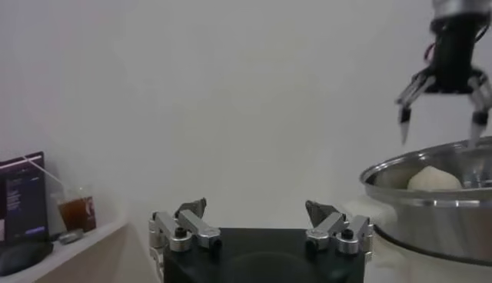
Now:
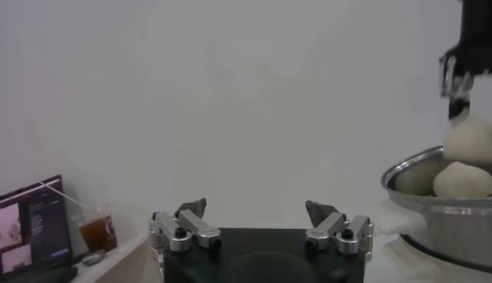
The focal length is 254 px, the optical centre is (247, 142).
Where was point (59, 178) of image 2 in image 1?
[41, 154]
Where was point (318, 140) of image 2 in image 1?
[305, 139]
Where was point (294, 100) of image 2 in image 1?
[285, 98]
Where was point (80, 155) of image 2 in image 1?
[66, 133]
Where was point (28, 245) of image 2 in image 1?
[2, 221]
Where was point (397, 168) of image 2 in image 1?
[376, 168]
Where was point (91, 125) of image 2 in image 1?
[80, 104]
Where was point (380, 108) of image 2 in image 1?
[366, 113]
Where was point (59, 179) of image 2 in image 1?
[41, 156]
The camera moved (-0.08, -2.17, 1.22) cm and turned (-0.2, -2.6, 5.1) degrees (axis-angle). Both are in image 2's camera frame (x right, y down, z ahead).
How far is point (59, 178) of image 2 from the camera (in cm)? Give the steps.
Same point in image 1: (41, 154)
Lens distortion: small
Without the rotation = (41, 154) rotated by (0.2, 2.6, -5.1) degrees = (61, 170)
Disparity in y = 170 - 178 = -8 px, too small to triangulate
Depth by eye ≈ 75.4 cm
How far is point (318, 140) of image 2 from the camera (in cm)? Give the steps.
Same point in image 1: (305, 139)
Lens distortion: small
Without the rotation = (305, 139) rotated by (0.2, 2.6, -5.1) degrees = (317, 132)
Disparity in y = 132 - 140 = -8 px, too small to triangulate
Depth by eye ≈ 67.8 cm
